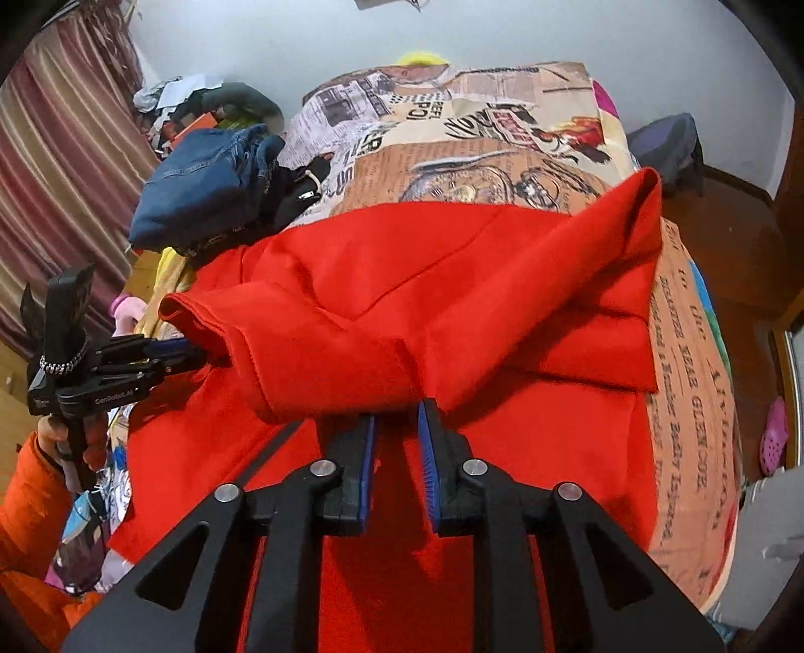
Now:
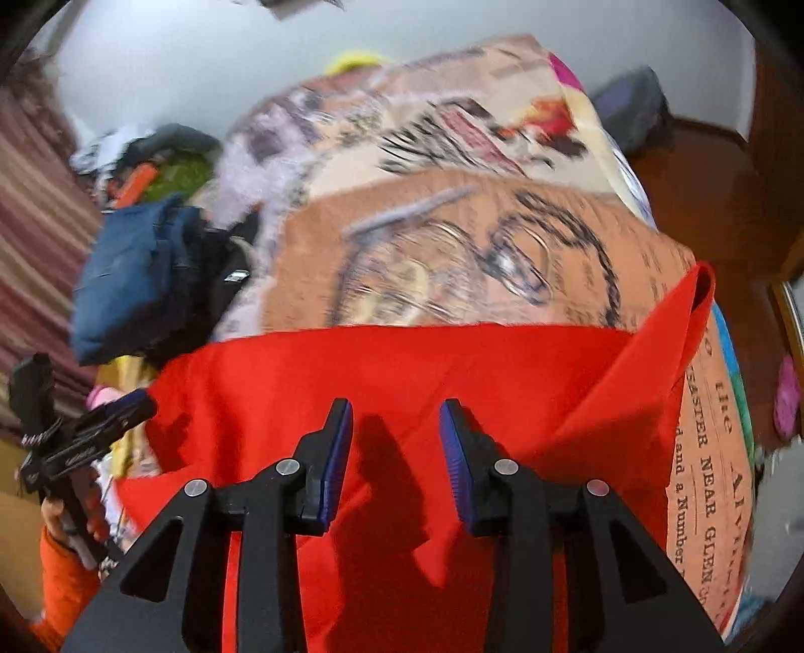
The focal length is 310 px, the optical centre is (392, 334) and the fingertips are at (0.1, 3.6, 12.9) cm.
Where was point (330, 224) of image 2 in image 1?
[399, 162]
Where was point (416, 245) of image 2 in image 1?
[467, 177]
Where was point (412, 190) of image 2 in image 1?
[468, 147]
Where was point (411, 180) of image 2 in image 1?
[468, 141]
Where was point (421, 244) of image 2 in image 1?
[471, 177]
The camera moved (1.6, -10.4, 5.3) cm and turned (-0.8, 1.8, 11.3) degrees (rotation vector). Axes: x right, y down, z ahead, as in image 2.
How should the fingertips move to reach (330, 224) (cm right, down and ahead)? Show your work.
Same point in image 1: (399, 162)
Lens distortion: too large to triangulate
Estimated depth ≈ 27.6 cm
Right of the camera ≈ -5.8 cm
Down from the camera ≈ -10.4 cm
Offset = (right, down, depth) − fingertips = (-5.8, -10.4, 27.6) − (0.1, 3.6, 12.9) = (-5.9, -14.0, 14.7) cm
Is that point where the fingertips would close? no
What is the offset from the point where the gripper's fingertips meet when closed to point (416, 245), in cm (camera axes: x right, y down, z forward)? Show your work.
Same point in image 1: (467, 177)
Lens distortion: too large to triangulate
Estimated depth ≈ 21.8 cm
Right of the camera ≈ 1.8 cm
Down from the camera ≈ -6.4 cm
Offset = (right, down, depth) − fingertips = (1.8, -6.4, 21.8) − (0.1, 3.6, 12.9) = (1.7, -10.0, 8.9) cm
Is that point where the fingertips would close? no
